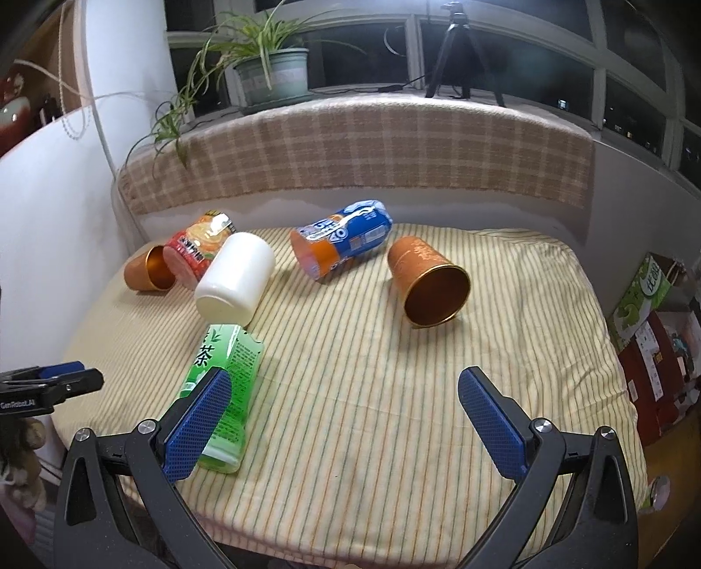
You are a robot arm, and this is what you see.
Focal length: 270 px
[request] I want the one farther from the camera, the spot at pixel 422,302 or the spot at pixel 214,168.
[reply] the spot at pixel 214,168
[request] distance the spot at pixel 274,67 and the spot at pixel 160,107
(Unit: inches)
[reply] 15.7 inches
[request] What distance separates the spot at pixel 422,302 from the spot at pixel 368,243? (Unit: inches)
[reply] 4.0 inches
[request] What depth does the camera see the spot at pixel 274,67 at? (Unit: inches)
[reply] 13.2 inches
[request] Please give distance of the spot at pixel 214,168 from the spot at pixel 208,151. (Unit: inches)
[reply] 1.3 inches
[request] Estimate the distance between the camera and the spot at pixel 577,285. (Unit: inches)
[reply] 10.2 inches
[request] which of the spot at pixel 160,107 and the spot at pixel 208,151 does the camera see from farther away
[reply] the spot at pixel 160,107
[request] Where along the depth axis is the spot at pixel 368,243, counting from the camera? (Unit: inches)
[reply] 12.7 inches
